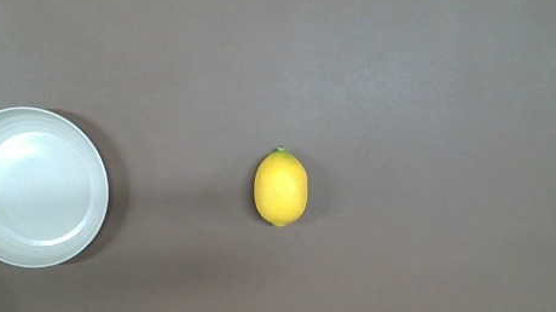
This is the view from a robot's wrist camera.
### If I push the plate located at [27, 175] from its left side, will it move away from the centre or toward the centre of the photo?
toward the centre

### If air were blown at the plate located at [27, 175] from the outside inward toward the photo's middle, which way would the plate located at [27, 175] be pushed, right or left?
right

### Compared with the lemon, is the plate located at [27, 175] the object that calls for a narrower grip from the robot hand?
no

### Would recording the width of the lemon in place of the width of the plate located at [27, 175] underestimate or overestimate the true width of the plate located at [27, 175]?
underestimate

